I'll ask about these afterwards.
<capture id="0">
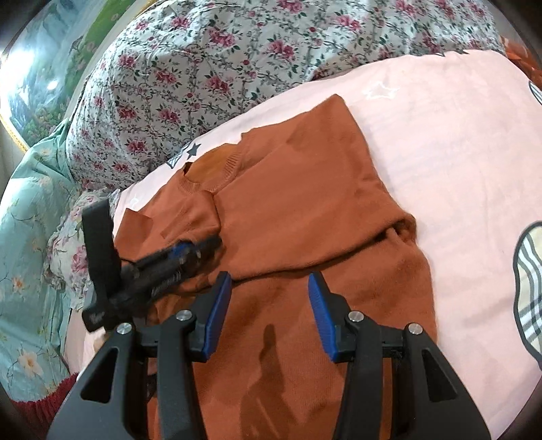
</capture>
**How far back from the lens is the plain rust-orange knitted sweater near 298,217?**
It's roughly 215 mm from the lens.

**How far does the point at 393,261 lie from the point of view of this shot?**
Looks like 130 mm.

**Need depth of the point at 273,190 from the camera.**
The camera is 251 mm from the point at 273,190.

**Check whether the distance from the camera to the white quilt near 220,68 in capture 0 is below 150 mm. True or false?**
False

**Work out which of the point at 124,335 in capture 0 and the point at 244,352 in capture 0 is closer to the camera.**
the point at 124,335 in capture 0

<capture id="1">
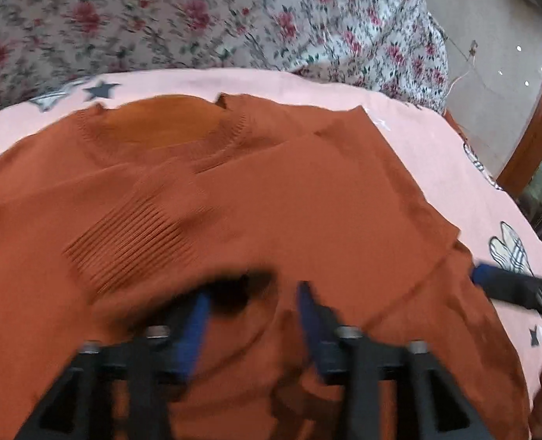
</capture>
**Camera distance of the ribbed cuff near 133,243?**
Somewhere near 100 mm.

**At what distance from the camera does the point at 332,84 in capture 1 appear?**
Maybe 377 mm.

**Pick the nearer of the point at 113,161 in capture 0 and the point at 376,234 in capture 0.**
The point at 376,234 in capture 0 is nearer the lens.

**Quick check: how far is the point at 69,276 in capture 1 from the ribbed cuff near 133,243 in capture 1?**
Straight line: 57 mm.

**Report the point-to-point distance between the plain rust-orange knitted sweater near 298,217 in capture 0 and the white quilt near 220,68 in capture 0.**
Roughly 333 mm in a straight line.

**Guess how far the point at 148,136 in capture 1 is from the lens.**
165 mm or so.

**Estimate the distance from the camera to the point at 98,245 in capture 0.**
Around 128 mm.

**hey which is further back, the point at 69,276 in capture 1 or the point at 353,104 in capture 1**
I'd go with the point at 353,104 in capture 1.

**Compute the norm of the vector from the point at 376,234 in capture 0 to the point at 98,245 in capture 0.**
Roughly 223 mm.

